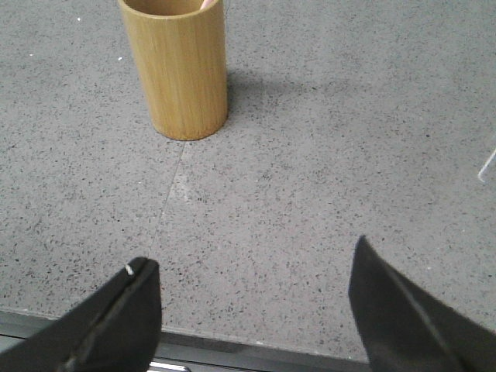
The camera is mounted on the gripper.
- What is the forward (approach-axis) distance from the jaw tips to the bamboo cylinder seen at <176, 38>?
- 8.1 in
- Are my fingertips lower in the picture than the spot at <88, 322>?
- No
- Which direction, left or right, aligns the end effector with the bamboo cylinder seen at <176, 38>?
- Left
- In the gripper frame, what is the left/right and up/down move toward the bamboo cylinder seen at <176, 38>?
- Left: 2.2 in and up: 2.7 in
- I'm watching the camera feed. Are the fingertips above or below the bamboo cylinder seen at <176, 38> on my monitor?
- Below
